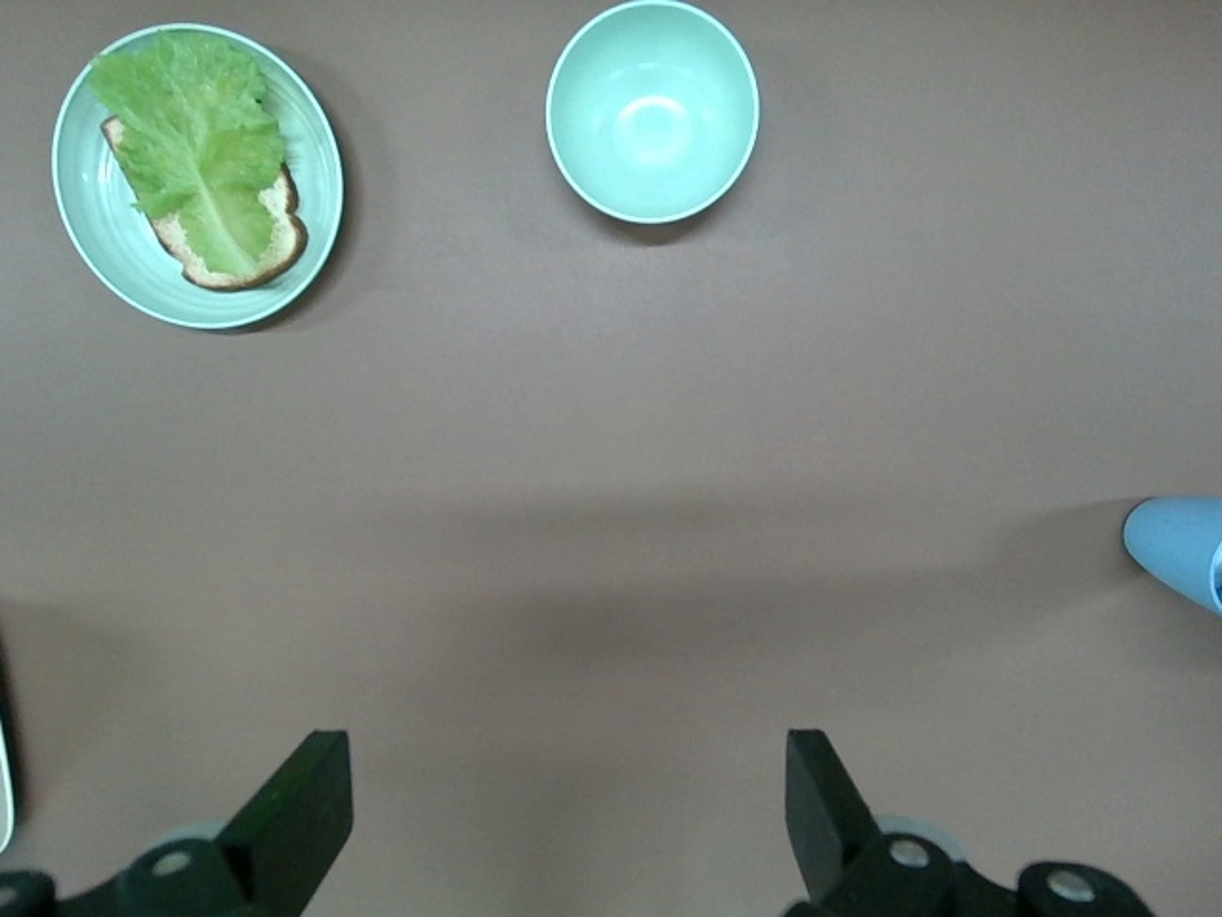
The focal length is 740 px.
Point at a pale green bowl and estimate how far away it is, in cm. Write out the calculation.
Pixel: (652, 94)
Edge pixels: (547, 111), (758, 111)
Span in the image = 758 - 547 = 211 px
Real span ≈ 13.6 cm
Distance from the camera = focal length * real span / span in the image = 740 * 13.6 / 211 = 47.7 cm
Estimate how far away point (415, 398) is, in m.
0.549
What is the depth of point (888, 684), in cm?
57.9
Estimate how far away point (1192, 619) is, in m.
0.567
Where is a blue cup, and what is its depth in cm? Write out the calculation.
Pixel: (1173, 533)
Edge pixels: (1172, 497), (1172, 589)
Span in the image = 589 - 497 = 92 px
Real span ≈ 6.7 cm
Distance from the camera = focal length * real span / span in the image = 740 * 6.7 / 92 = 53.9 cm
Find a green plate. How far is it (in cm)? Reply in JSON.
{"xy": [117, 243], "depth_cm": 52.2}
